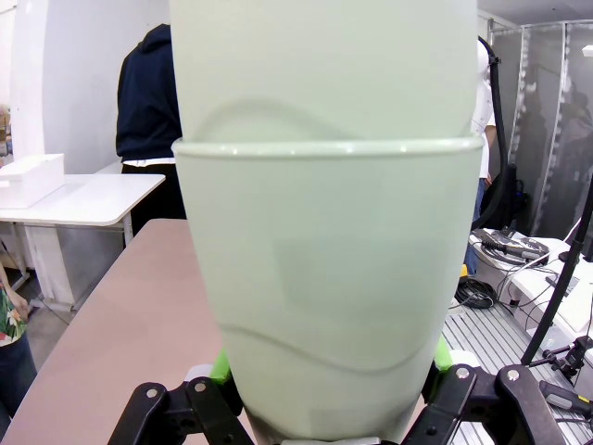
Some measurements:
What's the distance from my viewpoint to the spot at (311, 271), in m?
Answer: Roughly 0.068 m
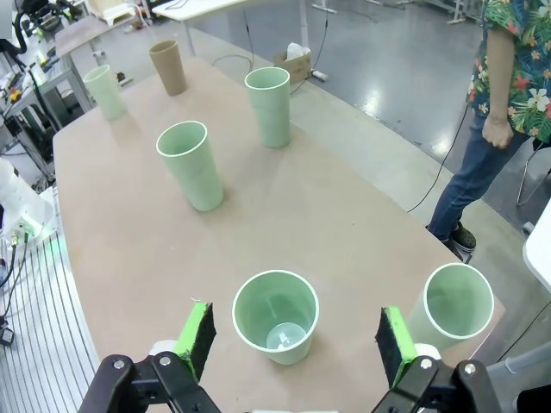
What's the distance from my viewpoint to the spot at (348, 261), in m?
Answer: Roughly 0.496 m
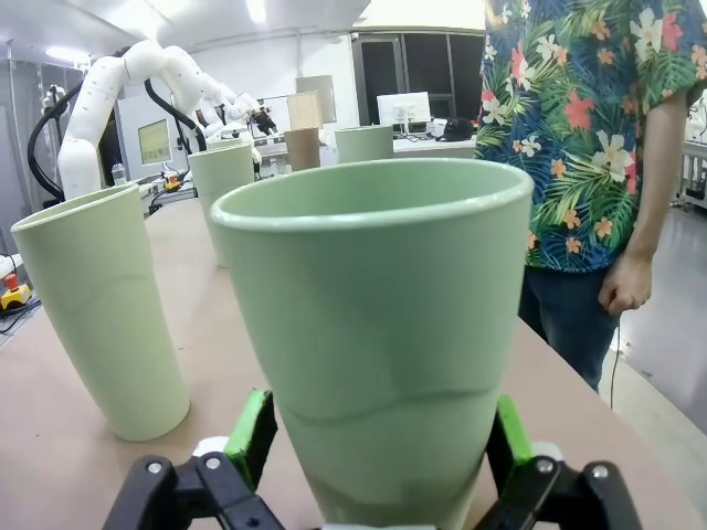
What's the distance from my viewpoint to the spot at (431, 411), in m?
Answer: Roughly 0.079 m
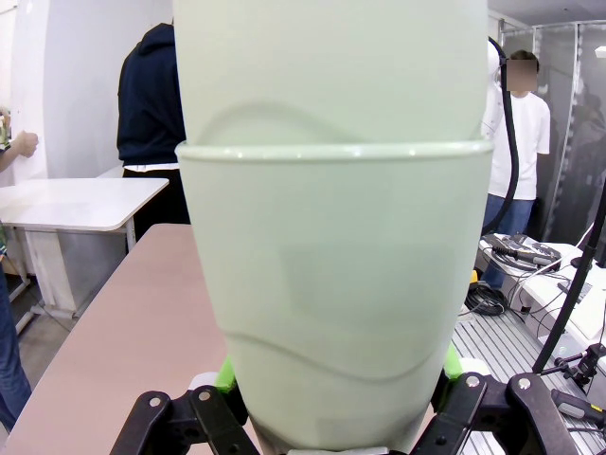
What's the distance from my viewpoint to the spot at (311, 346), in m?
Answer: Roughly 0.077 m
